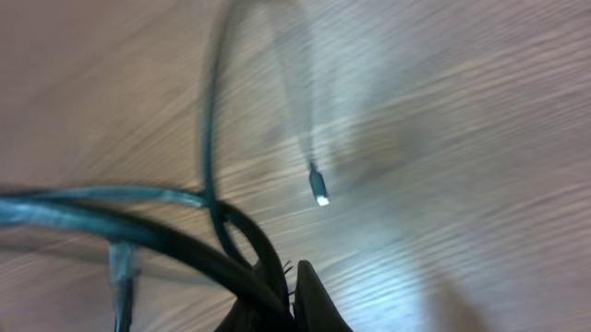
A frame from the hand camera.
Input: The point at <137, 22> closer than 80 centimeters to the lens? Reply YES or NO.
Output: YES
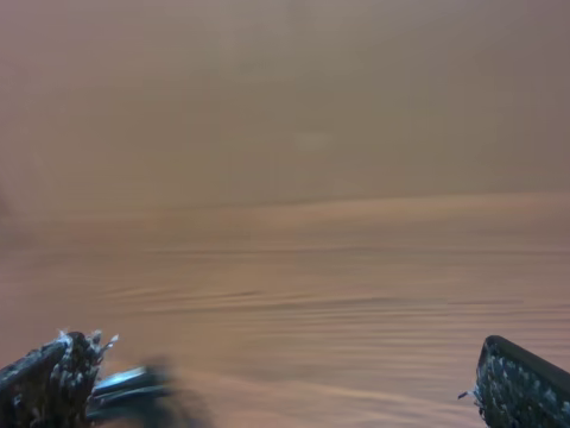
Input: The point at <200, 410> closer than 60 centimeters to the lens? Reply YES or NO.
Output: YES
